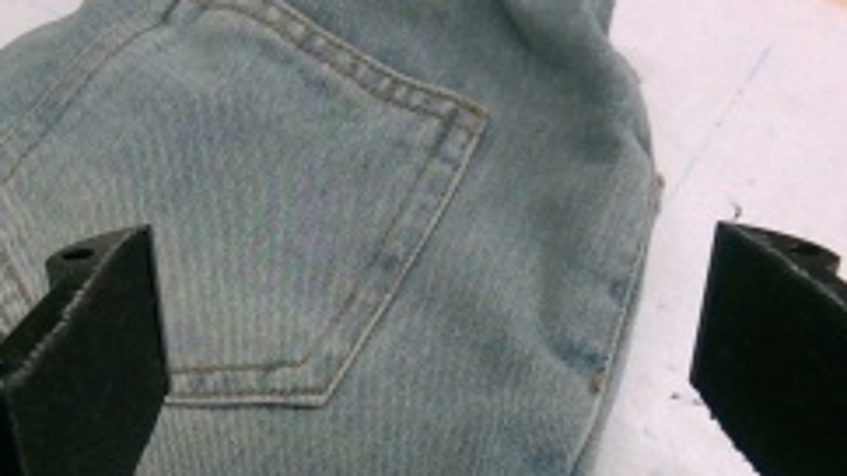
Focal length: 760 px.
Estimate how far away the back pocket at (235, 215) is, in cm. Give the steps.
Actual span: about 10.0 cm
Edges: (32, 108), (391, 298)
Apparent span = sqrt((391 - 32)^2 + (298 - 108)^2) = 406 px
Distance from the camera = focal length * actual span / apparent span = 760 * 10.0 / 406 = 18.7 cm
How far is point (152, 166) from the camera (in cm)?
17.8
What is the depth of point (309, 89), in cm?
18.8
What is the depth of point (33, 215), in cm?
17.5
